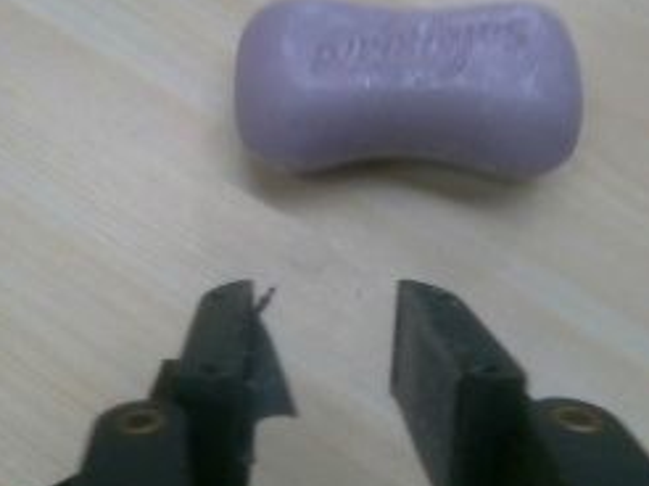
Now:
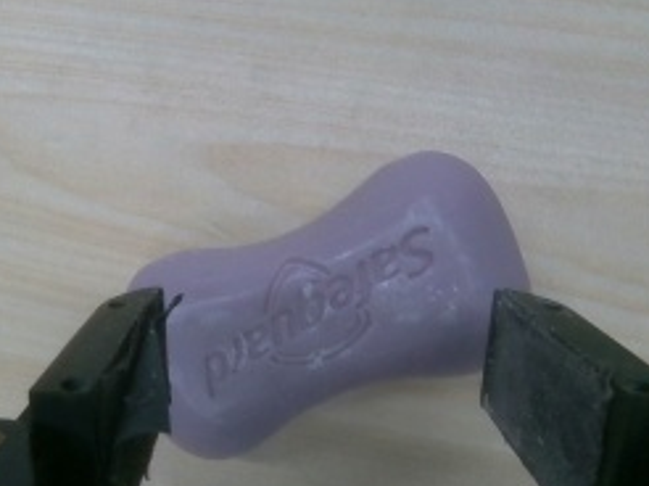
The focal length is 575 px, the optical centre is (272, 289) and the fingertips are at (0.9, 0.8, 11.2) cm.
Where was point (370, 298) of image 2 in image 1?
[470, 50]
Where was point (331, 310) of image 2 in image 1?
[436, 48]
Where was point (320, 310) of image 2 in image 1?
[427, 45]
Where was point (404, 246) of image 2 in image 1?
[507, 27]
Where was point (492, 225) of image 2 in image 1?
[566, 49]
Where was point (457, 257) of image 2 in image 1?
[544, 47]
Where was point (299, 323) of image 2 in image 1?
[407, 48]
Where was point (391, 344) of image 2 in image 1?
[476, 93]
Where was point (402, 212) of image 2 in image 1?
[513, 6]
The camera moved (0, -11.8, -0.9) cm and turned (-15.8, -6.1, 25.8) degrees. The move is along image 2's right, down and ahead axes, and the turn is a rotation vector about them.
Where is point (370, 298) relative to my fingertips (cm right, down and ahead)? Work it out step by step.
Match in image 1: (470, 50)
Lens distortion: small
Without the rotation = (470, 50) rotated by (15.8, 6.1, -25.8) degrees = (390, -276)
Disparity in y = -276 - 298 = -574 px
Pixels from centre = -276 - 289 = -565 px
Depth = (focal length * move down - pixels from centre * move ahead) / disparity = (575 * (-11.8) - (-565) * (-0.9)) / (-574) = (-6785 - 508.5) / (-574) = -7293.5 / (-574) = 12.7 cm
Right of the camera = (x - centre x) * depth / focal length = (370 - 272) * 12.7 / 575 = 2.2 cm
Down from the camera = (y - centre y) * depth / focal length = (298 - 289) * 12.7 / 575 = 0.2 cm
Offset = (right, down, depth) - fingertips = (2.2, 0.2, 12.7) - (0.9, 0.8, 11.2) = (1.3, -0.6, 1.5) cm
If I closed now, would that point be between the fingertips? no
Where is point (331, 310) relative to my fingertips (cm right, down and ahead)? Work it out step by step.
Match in image 1: (436, 48)
Lens distortion: small
Without the rotation = (436, 48) rotated by (15.8, 6.1, -25.8) degrees = (350, -254)
Disparity in y = -254 - 310 = -564 px
Pixels from centre = -254 - 289 = -543 px
Depth = (focal length * move down - pixels from centre * move ahead) / disparity = (575 * (-11.8) - (-543) * (-0.9)) / (-564) = (-6785 - 488.7) / (-564) = -7273.7 / (-564) = 12.9 cm
Right of the camera = (x - centre x) * depth / focal length = (331 - 272) * 12.9 / 575 = 1.3 cm
Down from the camera = (y - centre y) * depth / focal length = (310 - 289) * 12.9 / 575 = 0.5 cm
Offset = (right, down, depth) - fingertips = (1.3, 0.5, 12.9) - (0.9, 0.8, 11.2) = (0.4, -0.3, 1.7) cm
If I closed now, would that point be between the fingertips? no
